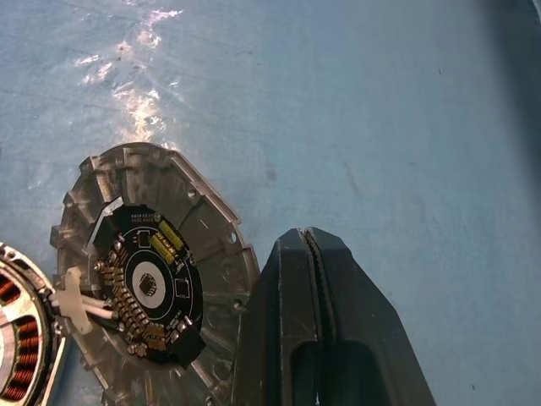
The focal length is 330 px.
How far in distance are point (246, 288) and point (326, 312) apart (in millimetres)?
35

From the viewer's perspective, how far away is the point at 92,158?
0.12m

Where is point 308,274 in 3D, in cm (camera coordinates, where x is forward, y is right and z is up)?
(7.3, 0.9, -1.6)

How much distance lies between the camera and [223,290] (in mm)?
100

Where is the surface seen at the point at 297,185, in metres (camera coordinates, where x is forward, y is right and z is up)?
(0.232, 0.022, 0.012)

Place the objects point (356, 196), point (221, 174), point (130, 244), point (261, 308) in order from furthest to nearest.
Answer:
point (356, 196)
point (221, 174)
point (130, 244)
point (261, 308)

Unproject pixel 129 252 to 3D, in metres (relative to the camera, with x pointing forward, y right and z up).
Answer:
(0.122, -0.050, -0.018)

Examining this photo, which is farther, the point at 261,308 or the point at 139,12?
the point at 139,12

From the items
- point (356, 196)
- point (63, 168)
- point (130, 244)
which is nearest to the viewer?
point (130, 244)

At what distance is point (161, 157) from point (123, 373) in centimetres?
7.7

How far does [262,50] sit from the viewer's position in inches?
10.00

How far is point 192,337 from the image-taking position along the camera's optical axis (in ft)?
0.35

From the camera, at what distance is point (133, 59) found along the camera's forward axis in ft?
0.69

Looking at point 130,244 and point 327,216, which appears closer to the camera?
point 130,244

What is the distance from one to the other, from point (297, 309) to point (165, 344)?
68mm

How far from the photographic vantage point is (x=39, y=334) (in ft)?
0.45

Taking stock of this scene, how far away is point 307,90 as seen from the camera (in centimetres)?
26.0

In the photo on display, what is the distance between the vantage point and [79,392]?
0.15m

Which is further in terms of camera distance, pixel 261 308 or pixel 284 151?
pixel 284 151

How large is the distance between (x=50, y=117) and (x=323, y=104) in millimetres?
185

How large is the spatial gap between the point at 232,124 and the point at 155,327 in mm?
147

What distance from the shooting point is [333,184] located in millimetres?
244

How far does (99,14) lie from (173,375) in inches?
8.55
